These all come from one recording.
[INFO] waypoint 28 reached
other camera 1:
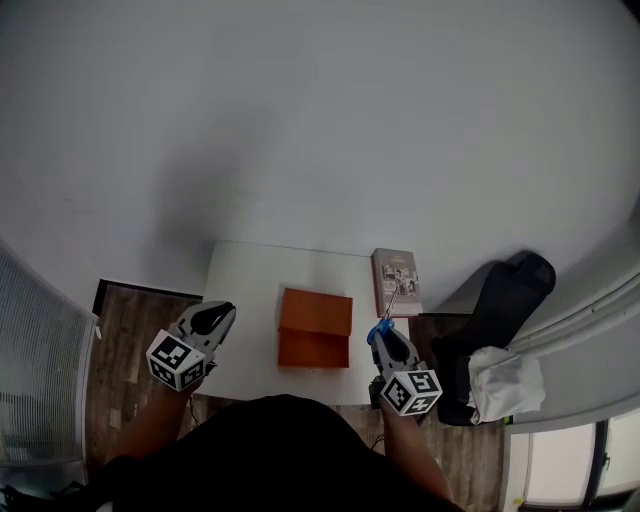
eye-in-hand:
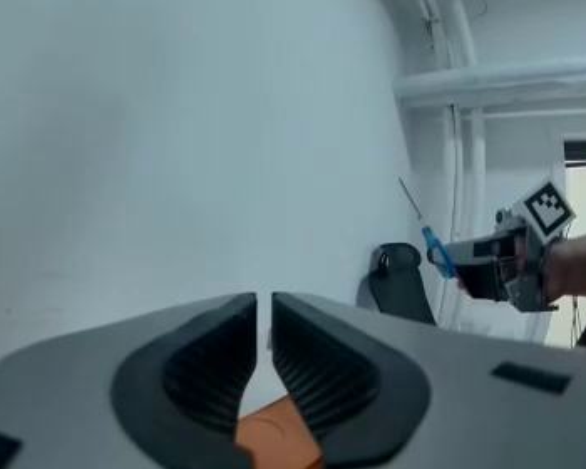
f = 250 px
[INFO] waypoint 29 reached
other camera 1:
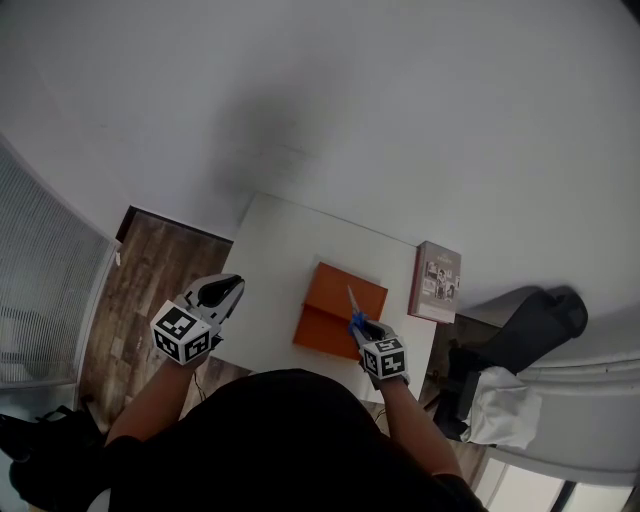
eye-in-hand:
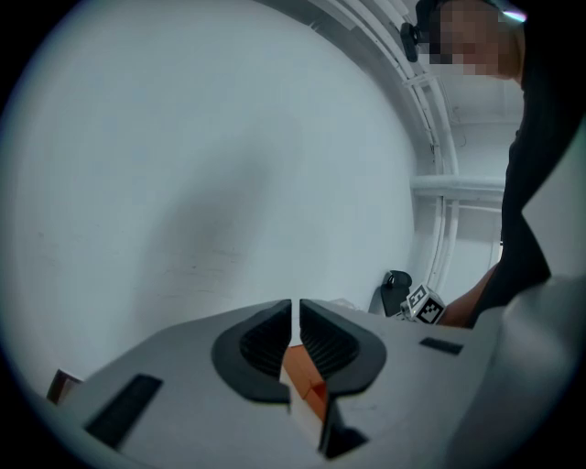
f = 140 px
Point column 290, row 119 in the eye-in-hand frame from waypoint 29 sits 46.1 cm from the camera.
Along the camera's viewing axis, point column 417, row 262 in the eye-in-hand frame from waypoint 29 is 138.2 cm out.
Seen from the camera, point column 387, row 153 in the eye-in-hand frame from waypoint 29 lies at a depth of 87.6 cm.
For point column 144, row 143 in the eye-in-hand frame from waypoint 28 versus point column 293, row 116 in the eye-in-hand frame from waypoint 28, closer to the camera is point column 144, row 143 in the eye-in-hand frame from waypoint 28.
